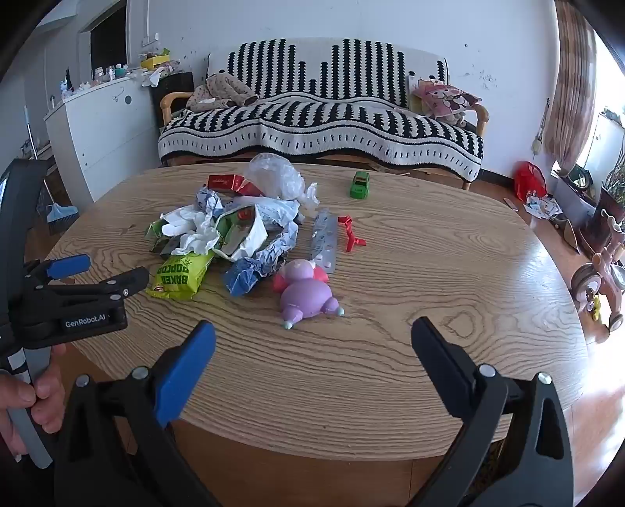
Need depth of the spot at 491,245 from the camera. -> 14 in
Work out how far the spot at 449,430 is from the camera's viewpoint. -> 6 in
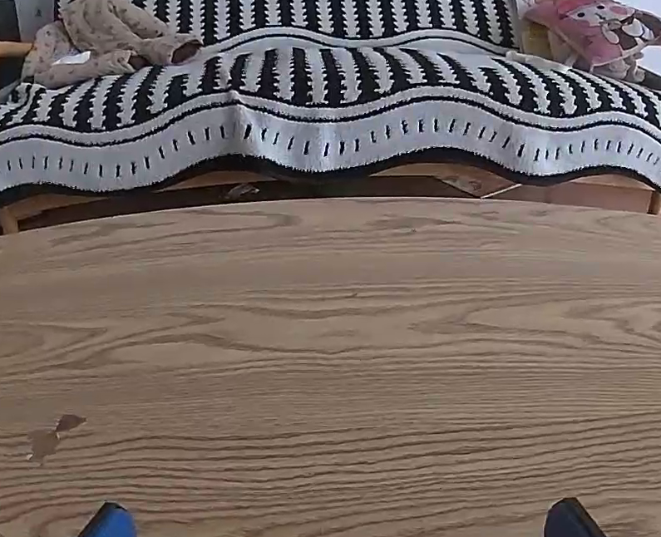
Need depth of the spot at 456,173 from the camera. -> 41 in
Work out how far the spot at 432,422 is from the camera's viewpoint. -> 11 in
